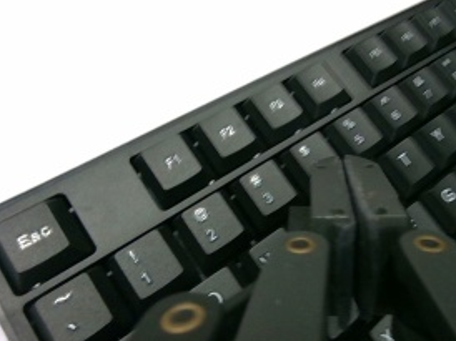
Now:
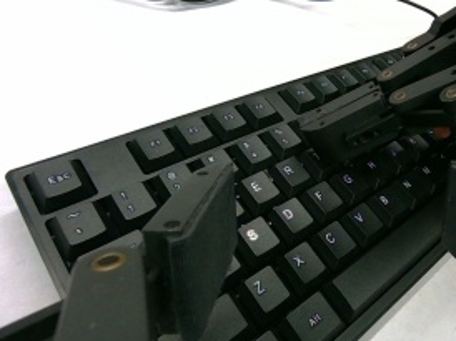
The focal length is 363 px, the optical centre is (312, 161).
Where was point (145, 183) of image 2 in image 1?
[163, 231]
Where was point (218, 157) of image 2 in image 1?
[267, 176]
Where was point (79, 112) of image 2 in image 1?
[62, 94]
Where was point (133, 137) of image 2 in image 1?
[138, 148]
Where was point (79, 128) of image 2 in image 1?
[64, 122]
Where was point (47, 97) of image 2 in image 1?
[14, 73]
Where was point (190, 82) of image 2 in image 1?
[213, 33]
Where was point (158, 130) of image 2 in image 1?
[174, 134]
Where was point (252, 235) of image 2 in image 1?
hidden
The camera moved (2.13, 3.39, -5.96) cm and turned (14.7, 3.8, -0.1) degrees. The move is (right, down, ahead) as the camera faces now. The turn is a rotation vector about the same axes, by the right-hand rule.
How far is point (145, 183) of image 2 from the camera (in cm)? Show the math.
In image 1: (163, 231)
Lens distortion: small
With the camera's turn undone = (163, 231) rotated by (-14.7, -3.8, 0.1) degrees = (119, 339)
Shift in y = 339 - 183 = 156 px
Pixels from centre = 339 - 161 = 178 px
Depth = (focal length * move down - pixels from centre * move ahead) / shift = (363 * 3.39 - 178 * (-5.96)) / 156 = (1230.57 - (-1060.88)) / 156 = 2291.45 / 156 = 14.7 cm
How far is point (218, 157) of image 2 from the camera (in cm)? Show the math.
In image 1: (267, 176)
Lens distortion: small
With the camera's turn undone = (267, 176) rotated by (-14.7, -3.8, 0.1) degrees = (239, 273)
Shift in y = 273 - 157 = 116 px
Pixels from centre = 273 - 161 = 112 px
Depth = (focal length * move down - pixels from centre * move ahead) / shift = (363 * 3.39 - 112 * (-5.96)) / 116 = (1230.57 - (-667.52)) / 116 = 1898.09 / 116 = 16.4 cm
